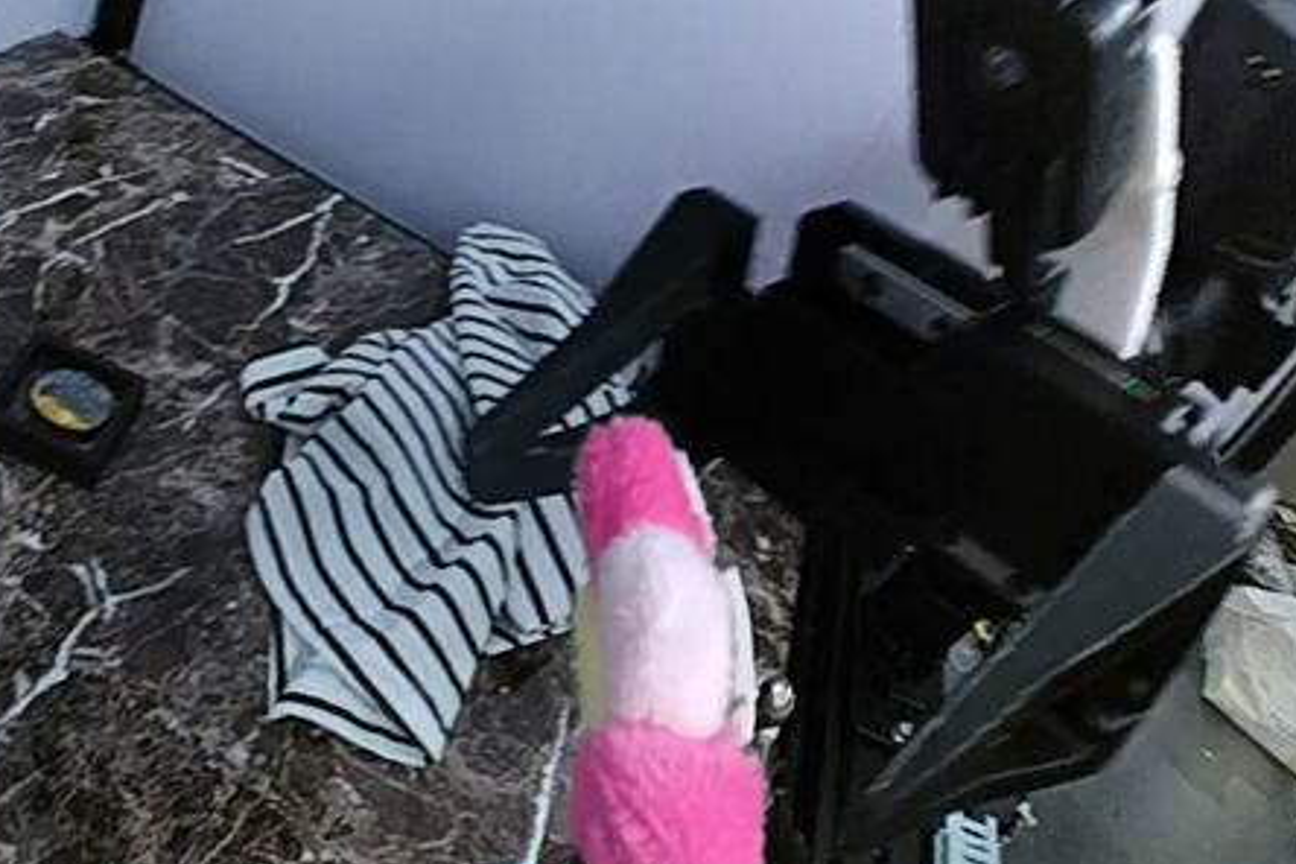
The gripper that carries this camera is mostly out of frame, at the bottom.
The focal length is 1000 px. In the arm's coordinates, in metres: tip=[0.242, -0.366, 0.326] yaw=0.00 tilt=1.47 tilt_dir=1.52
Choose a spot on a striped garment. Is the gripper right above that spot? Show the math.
Striped garment: pixel (398, 579)
Going straight down, the gripper lands: below the picture
Offset right in the picture ~ -0.007 m
Offset up in the picture ~ 0.283 m
Picture right, in the arm's axes = (cos(yaw), sin(yaw)) = (cos(0.00), sin(0.00)) = (1.000, 0.000)
Picture up, in the arm's axes = (-sin(yaw), cos(yaw)) = (0.000, 1.000)
Move = offset right * picture right + offset up * picture up = -0.007 * (1.000, 0.000) + 0.283 * (0.000, 1.000) = (-0.007, 0.283) m
New position = tip + move = (0.242, -0.366) + (-0.007, 0.283) = (0.235, -0.083) m
Length of the move = sqrt((-0.007)**2 + 0.283**2) = 0.283 m
Lined up (within 0.02 m)? 0.283 >= 0.02, so no
